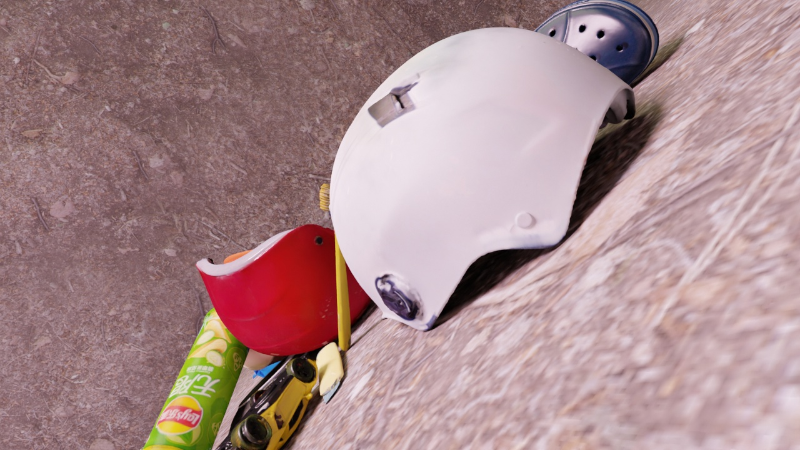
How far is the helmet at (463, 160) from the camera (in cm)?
43.7
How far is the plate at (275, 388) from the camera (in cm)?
73.6
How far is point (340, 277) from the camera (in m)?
0.520
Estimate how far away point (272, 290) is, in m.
0.636
